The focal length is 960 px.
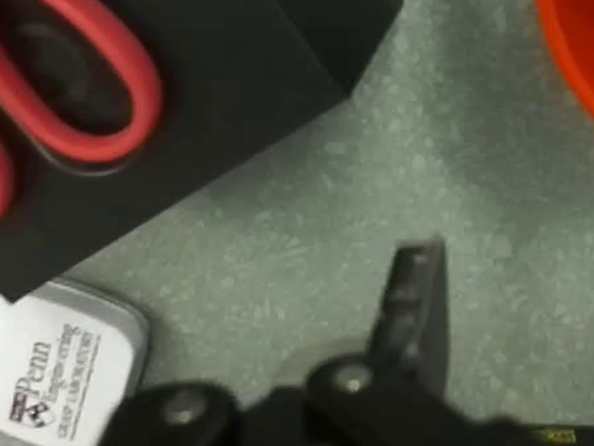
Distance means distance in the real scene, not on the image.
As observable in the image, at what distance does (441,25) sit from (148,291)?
0.445 ft

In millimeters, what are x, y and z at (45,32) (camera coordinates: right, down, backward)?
(-50, -39, -209)

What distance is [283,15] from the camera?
0.639 ft

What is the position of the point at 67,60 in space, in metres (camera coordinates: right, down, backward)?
(-0.046, -0.034, -0.211)

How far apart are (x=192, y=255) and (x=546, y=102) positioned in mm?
125

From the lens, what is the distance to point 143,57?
0.659ft

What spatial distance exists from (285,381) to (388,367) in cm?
22.1

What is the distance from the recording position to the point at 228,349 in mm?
340

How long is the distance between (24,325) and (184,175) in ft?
0.46

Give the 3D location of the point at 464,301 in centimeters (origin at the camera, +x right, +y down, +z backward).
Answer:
(5.3, 2.5, -30.6)

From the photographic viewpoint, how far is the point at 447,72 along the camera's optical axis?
0.27 metres

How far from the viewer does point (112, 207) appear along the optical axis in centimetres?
22.6

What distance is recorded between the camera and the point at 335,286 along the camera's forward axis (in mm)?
316

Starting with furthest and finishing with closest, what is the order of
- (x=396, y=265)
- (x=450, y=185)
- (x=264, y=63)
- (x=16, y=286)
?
(x=450, y=185) → (x=16, y=286) → (x=264, y=63) → (x=396, y=265)

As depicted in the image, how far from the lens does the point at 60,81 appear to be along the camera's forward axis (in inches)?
8.43

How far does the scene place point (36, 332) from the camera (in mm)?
337

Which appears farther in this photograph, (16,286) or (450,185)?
(450,185)

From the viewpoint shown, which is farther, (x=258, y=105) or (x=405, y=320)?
(x=258, y=105)

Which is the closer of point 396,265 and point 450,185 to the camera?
point 396,265

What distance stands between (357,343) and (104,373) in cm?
8.2

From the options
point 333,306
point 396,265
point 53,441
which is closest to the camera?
point 396,265

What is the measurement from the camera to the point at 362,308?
1.041 ft

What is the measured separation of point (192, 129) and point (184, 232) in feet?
0.37
